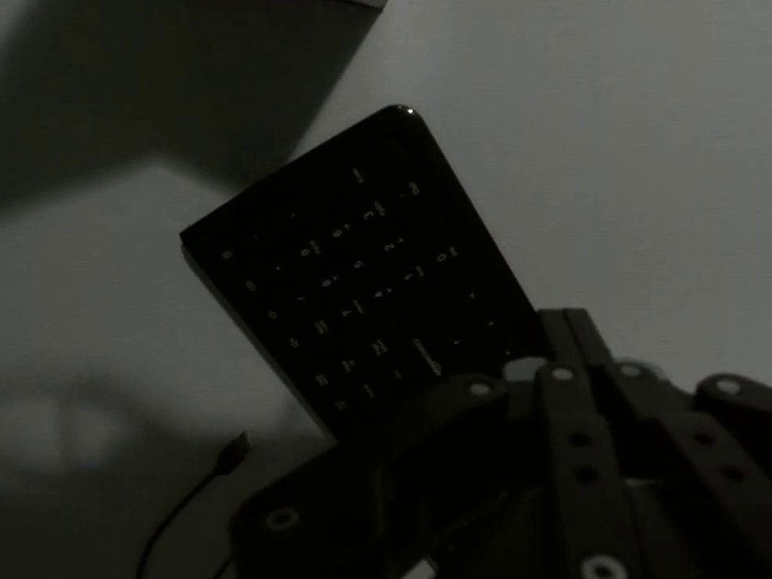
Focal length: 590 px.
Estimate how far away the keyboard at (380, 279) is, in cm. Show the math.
Physical size ≈ 13.9 cm
Edge pixels: (259, 351), (481, 220)
Size in pixels = √((481 - 259)² + (351 - 220)²) = 258 px
Distance = focal length × physical size / size in pixels = 590 × 13.9 / 258 = 31.8 cm
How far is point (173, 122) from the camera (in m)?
0.300
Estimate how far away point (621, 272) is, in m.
0.322
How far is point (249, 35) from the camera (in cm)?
28.1
